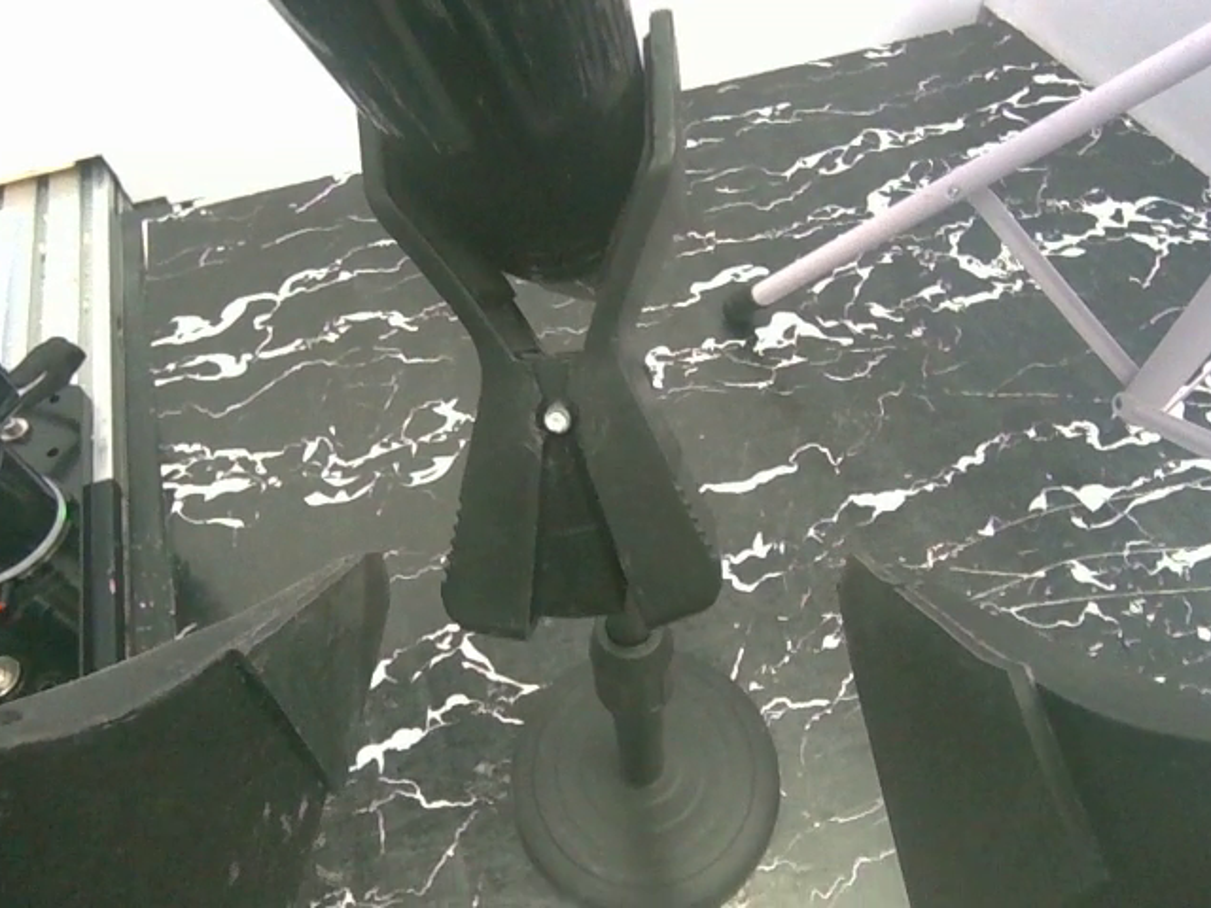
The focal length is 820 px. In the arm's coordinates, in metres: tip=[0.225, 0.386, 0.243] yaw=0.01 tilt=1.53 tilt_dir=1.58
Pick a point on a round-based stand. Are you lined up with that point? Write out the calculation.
Round-based stand: pixel (659, 846)
Where the gripper would land if lowered vertically: (613, 567)
Gap right in the image ≈ 0.016 m
Gap up in the image ≈ 0.002 m
Image right, in the arm's axes = (cos(yaw), sin(yaw)) = (cos(0.01), sin(0.01)) = (1.000, 0.010)
Image up, in the arm's axes = (-sin(yaw), cos(yaw)) = (-0.010, 1.000)
Move = gap right × image right + gap up × image up = 0.016 × (1.000, 0.010) + 0.002 × (-0.010, 1.000) = (0.016, 0.002) m
Target = tip + move = (0.225, 0.386) + (0.016, 0.002) = (0.241, 0.388) m
Distance to move = √(0.016² + 0.002²) = 0.016 m
Lined up (within 0.02 m)? 0.016 < 0.02, so yes
